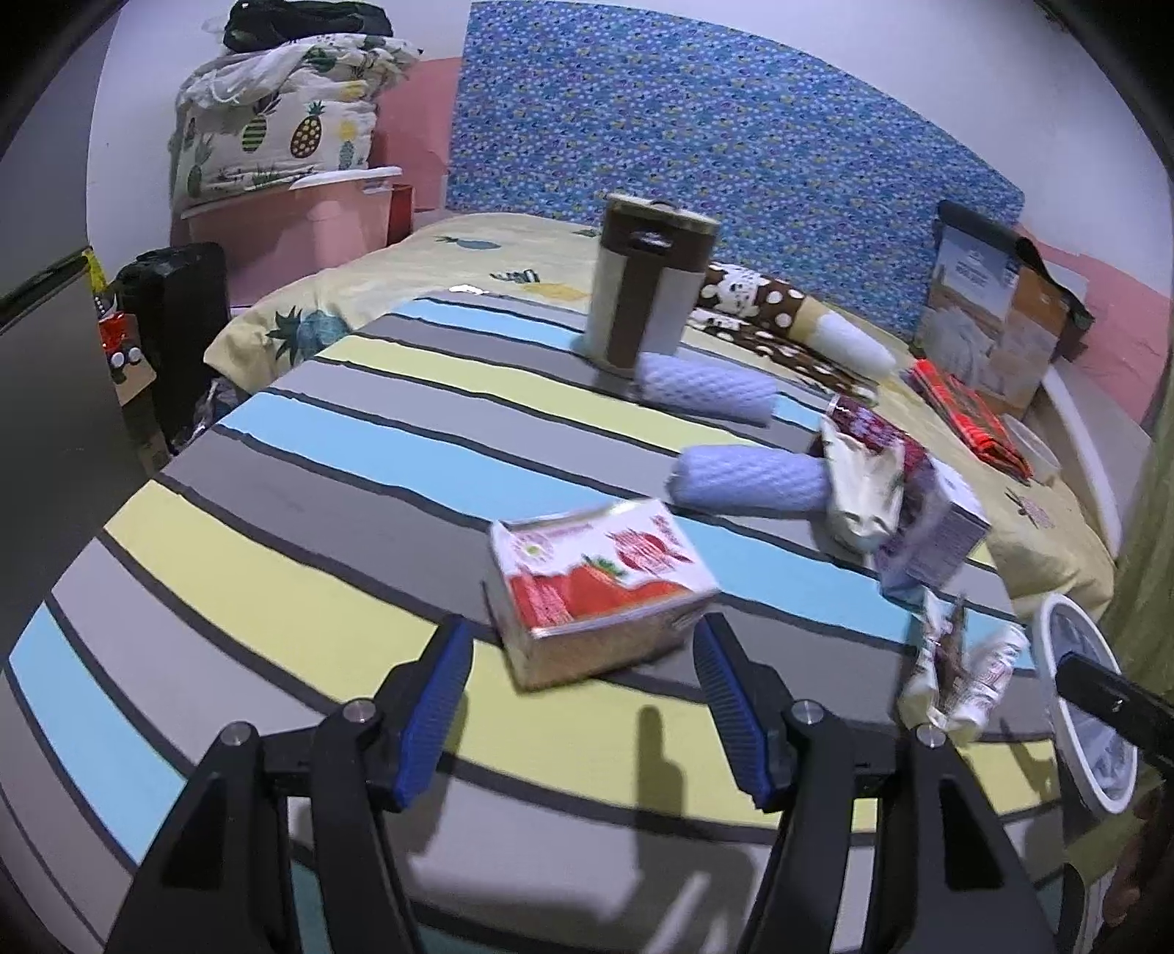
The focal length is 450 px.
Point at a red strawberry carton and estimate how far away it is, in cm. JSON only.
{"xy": [602, 588], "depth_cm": 14.5}
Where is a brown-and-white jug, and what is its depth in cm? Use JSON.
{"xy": [646, 287], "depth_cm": 25.5}
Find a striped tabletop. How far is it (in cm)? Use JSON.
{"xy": [294, 470], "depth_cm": 19.8}
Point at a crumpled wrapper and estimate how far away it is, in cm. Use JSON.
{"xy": [866, 485], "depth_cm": 22.6}
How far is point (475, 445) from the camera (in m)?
0.240
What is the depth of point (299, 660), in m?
0.132
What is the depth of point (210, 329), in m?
0.647
